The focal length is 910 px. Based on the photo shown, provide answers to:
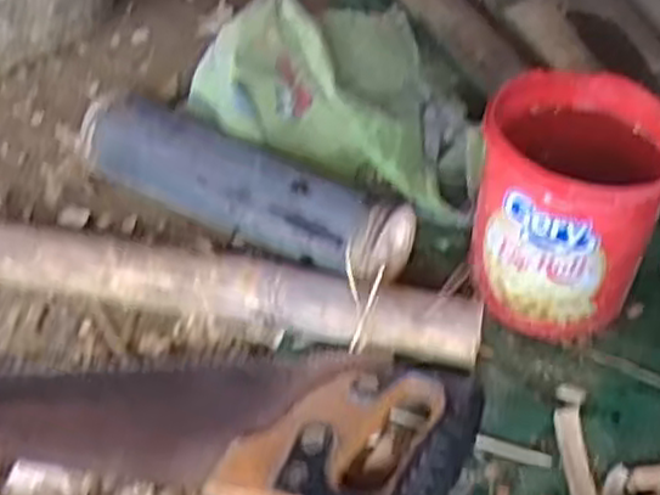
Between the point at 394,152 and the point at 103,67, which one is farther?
the point at 103,67

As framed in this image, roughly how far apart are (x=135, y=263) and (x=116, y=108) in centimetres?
14.7

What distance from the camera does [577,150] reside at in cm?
69.1

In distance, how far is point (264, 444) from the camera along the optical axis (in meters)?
0.58

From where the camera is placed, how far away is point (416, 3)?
2.979ft

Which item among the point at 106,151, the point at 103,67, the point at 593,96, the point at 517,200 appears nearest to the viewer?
the point at 517,200

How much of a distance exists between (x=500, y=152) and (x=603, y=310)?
0.519ft

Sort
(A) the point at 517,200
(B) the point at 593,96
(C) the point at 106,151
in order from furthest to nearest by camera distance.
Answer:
1. (C) the point at 106,151
2. (B) the point at 593,96
3. (A) the point at 517,200

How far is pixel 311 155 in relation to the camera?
0.79 meters

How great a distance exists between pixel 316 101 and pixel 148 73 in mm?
216

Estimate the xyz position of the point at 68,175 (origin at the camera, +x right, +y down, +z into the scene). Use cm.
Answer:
(-21.2, -6.0, 78.7)

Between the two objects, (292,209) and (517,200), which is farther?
(292,209)

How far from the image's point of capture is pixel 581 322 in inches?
26.43

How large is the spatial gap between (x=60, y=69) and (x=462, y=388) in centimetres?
51.9

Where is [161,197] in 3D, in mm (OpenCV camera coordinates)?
(-132, -40, 748)

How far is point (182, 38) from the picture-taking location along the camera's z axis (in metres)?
0.93

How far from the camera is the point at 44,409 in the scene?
0.63m

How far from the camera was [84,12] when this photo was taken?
2.991 ft

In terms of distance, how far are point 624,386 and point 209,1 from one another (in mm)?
597

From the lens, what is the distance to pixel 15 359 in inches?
26.41

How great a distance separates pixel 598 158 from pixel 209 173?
30.4 cm

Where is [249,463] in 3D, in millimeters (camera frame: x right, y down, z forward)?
(-47, 130, 568)

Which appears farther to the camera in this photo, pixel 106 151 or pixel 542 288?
pixel 106 151
